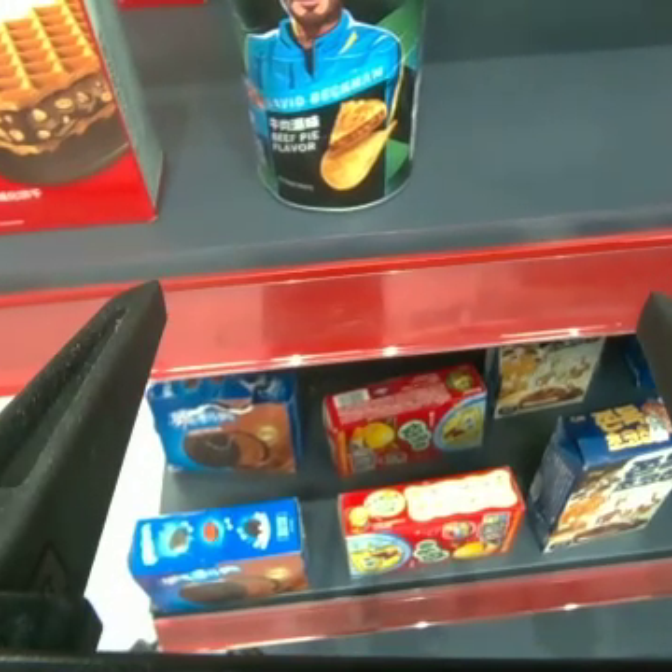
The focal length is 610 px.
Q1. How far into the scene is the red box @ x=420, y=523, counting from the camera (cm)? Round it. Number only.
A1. 47

